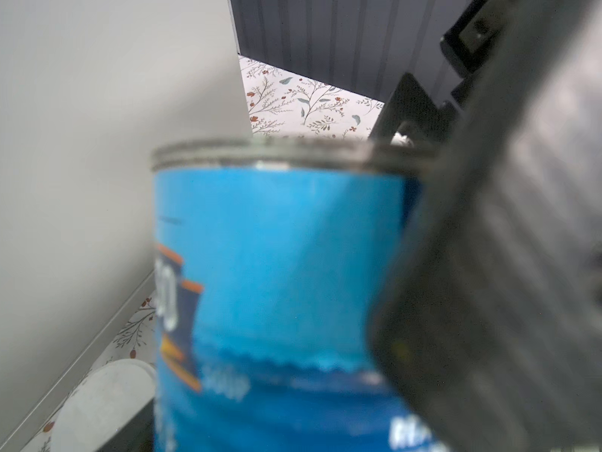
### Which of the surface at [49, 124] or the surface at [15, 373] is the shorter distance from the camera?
The surface at [49, 124]

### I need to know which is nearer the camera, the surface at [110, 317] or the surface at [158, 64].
The surface at [158, 64]

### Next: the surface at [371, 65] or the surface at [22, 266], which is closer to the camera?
The surface at [22, 266]

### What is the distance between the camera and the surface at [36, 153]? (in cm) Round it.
Around 16 cm

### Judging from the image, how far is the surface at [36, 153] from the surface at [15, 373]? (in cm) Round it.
Around 16 cm

